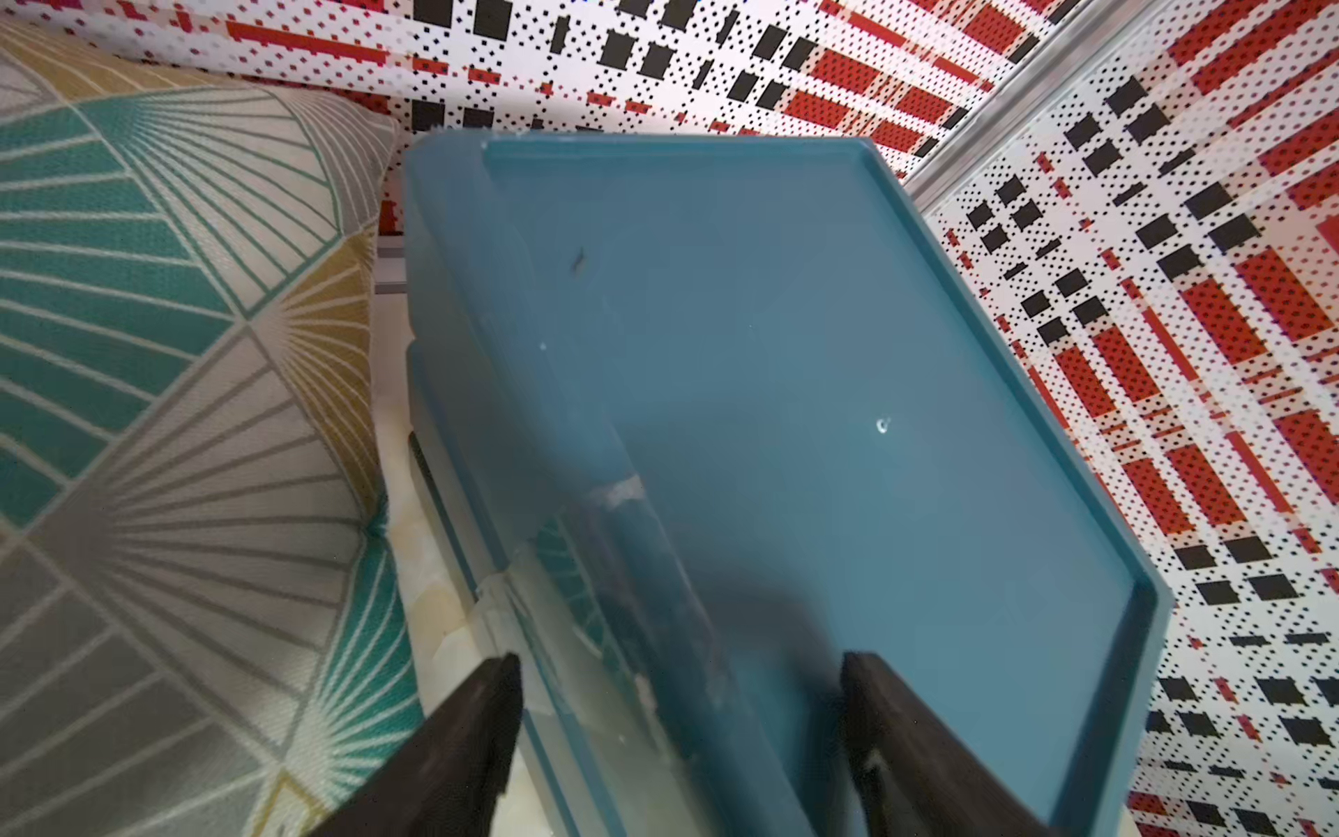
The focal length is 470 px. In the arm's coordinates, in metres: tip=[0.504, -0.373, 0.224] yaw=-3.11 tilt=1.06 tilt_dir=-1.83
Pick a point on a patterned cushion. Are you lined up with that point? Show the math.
Patterned cushion: at (160, 405)
Where the gripper would land if lowered vertically: (676, 679)
Offset right in the picture ≈ -0.123 m
Offset up in the picture ≈ 0.062 m
Picture right, in the arm's axes = (cos(yaw), sin(yaw)) = (cos(-3.11), sin(-3.11)) = (-1.000, -0.032)
Picture up, in the arm's axes = (-sin(yaw), cos(yaw)) = (0.032, -1.000)
Move = offset right × picture right + offset up × picture up = -0.123 × (-1.000, -0.032) + 0.062 × (0.032, -1.000) = (0.125, -0.058) m
Target = tip + move = (0.504, -0.373) + (0.125, -0.058) = (0.629, -0.431) m
Length of the move = √(0.125² + (-0.058)²) = 0.138 m
Lined up (within 0.02 m)? 0.138 ≥ 0.02, so no
